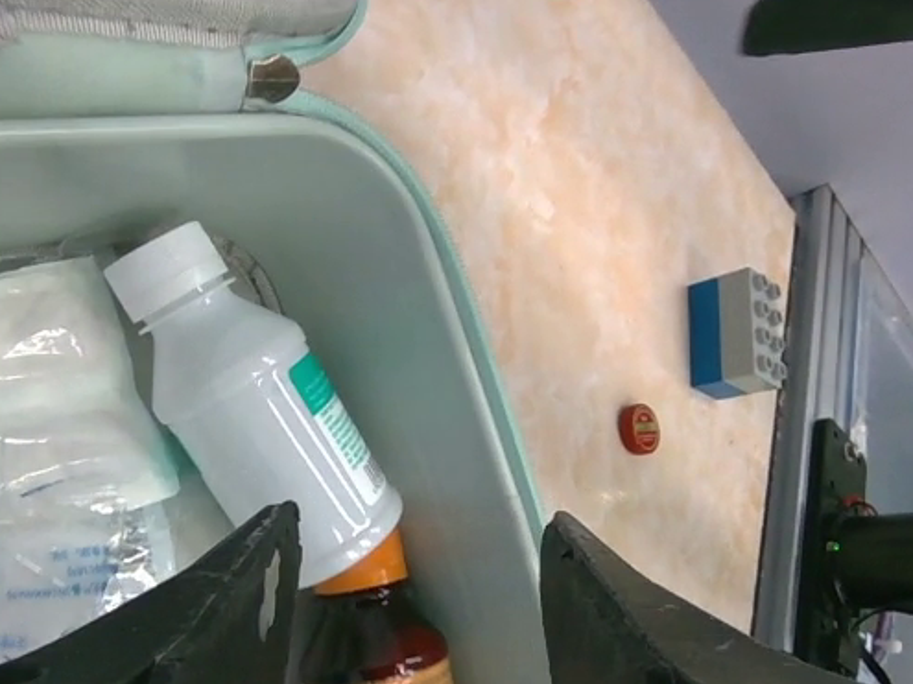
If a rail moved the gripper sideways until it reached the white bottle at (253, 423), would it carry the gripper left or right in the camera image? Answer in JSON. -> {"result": "left"}
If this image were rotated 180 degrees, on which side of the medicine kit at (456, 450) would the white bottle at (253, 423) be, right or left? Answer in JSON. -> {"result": "right"}
